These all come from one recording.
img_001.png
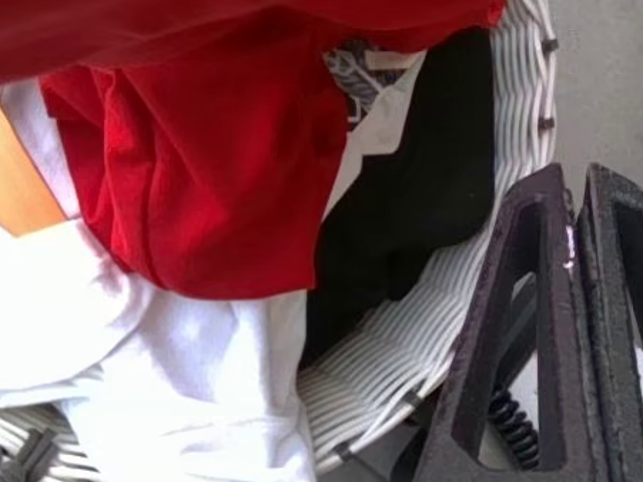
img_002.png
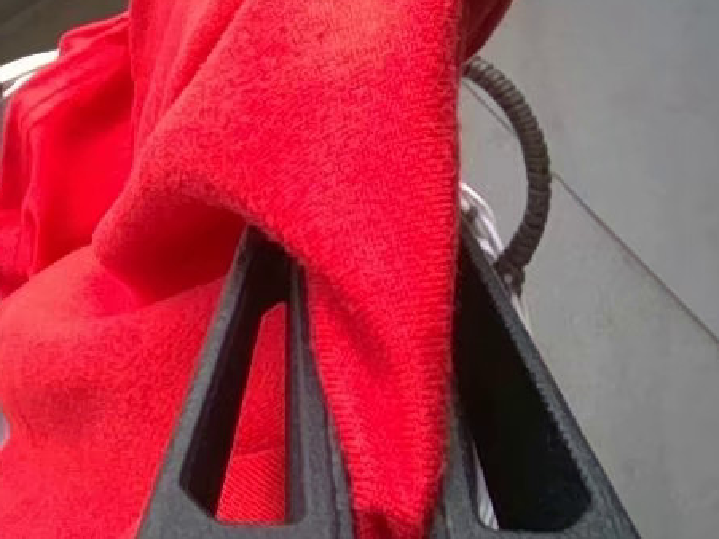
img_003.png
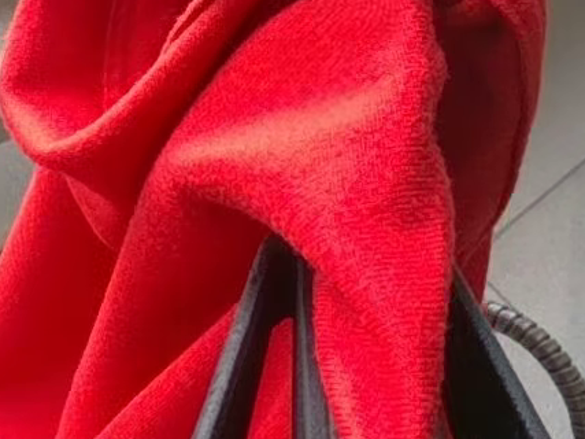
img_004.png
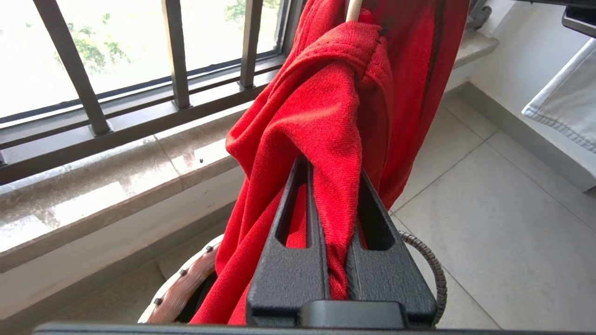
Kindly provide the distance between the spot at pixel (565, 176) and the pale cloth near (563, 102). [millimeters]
~813 millimetres
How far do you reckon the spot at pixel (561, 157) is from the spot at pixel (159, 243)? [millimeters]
~1451 millimetres
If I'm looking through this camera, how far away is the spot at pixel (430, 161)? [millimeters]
~1097 millimetres
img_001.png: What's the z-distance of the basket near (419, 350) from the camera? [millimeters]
~502 millimetres
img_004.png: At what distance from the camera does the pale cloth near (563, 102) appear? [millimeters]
~592 millimetres
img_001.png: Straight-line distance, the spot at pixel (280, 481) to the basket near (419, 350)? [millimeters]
~109 millimetres
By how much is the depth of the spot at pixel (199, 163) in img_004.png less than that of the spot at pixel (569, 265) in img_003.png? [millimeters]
453 millimetres
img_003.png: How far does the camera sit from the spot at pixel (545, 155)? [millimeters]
~1078 millimetres
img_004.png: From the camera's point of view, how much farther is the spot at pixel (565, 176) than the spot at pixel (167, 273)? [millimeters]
~506 millimetres
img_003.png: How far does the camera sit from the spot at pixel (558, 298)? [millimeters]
~952 millimetres
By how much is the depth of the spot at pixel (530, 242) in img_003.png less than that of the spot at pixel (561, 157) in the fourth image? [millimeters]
185 millimetres
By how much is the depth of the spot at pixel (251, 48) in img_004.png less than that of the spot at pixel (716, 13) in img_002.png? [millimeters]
706 millimetres
